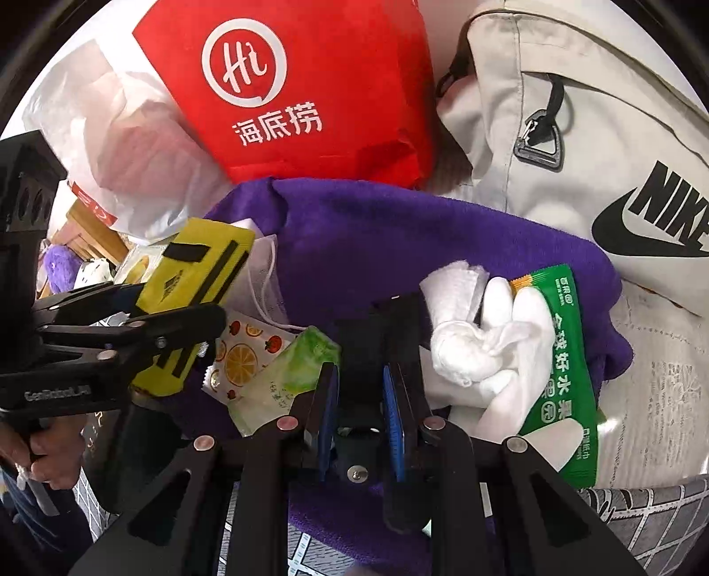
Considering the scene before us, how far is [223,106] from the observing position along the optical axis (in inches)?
6.83

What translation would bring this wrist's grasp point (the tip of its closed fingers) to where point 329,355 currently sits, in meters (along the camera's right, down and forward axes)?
(-0.018, -0.008, 0.015)

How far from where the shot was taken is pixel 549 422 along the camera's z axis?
9.9cm

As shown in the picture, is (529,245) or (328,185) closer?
(529,245)

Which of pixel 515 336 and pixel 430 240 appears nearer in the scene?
pixel 515 336

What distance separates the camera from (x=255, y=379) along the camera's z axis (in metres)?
0.14

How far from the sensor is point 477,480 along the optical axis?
51 mm

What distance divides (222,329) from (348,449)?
0.09 meters

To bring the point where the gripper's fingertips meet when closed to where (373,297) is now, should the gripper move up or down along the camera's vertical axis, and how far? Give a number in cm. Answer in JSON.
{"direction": "up", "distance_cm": 3.9}

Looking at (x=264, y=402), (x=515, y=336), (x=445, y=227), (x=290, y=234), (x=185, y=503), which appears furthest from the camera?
(x=290, y=234)

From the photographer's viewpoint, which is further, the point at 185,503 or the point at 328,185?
the point at 328,185

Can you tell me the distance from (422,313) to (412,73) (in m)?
0.17

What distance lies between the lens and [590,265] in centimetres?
12.2

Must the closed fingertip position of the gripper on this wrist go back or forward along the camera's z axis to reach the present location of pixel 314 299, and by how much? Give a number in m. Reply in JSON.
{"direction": "forward", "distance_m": 0.064}

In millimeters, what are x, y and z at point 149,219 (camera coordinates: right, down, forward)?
(-264, -102, 256)

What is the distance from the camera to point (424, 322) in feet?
0.50

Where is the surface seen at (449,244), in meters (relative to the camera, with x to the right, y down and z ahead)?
(0.063, -0.040, 0.181)

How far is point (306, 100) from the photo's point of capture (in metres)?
0.16

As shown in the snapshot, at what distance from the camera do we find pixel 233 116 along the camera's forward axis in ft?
0.60

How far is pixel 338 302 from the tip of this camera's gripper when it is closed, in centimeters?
7.0

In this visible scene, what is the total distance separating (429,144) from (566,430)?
21.7cm

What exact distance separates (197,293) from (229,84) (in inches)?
6.99

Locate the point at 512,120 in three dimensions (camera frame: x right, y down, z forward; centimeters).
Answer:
(9.8, -11.7, 12.7)

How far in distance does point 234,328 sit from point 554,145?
9.44 inches

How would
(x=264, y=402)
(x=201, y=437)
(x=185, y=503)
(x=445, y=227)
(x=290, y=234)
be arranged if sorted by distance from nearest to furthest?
1. (x=185, y=503)
2. (x=201, y=437)
3. (x=264, y=402)
4. (x=445, y=227)
5. (x=290, y=234)

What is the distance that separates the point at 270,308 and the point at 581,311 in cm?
19.2

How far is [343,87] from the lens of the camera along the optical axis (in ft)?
0.47
